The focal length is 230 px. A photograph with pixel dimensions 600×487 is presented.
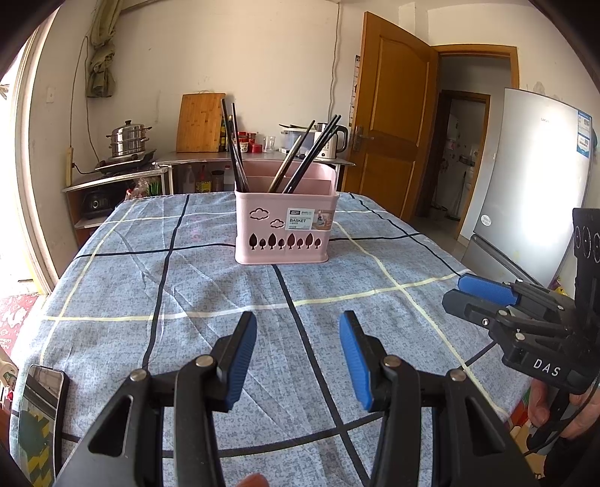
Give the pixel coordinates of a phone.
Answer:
[38,416]

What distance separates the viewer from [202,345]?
202 millimetres

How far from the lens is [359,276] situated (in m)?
0.334

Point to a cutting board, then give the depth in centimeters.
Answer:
(201,122), 125.4 centimeters

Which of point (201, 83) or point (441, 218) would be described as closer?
point (201, 83)

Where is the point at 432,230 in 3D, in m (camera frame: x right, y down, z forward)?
(1.760, -0.352, 2.613)

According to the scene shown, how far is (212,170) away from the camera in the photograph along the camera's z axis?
4.635 feet

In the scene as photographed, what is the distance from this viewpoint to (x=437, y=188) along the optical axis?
2.988m

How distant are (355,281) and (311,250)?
3.23 inches

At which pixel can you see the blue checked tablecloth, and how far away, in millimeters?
(210, 285), 278 millimeters

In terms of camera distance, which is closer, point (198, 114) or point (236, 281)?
point (236, 281)

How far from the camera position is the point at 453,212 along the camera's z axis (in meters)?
3.290

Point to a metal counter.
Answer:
(259,157)

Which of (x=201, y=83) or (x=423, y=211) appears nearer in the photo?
(x=201, y=83)

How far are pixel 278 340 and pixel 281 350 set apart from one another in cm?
1.2

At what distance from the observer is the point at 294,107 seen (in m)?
1.442

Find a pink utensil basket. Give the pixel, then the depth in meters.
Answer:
(287,229), 0.324 meters

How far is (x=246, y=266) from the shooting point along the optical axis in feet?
1.066

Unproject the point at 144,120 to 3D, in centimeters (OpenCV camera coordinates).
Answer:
(-105.5, -95.7, 112.9)

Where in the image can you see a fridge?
(536, 180)

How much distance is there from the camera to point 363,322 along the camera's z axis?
0.256m

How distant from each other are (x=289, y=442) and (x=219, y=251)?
0.288 meters

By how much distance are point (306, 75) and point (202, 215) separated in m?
1.555
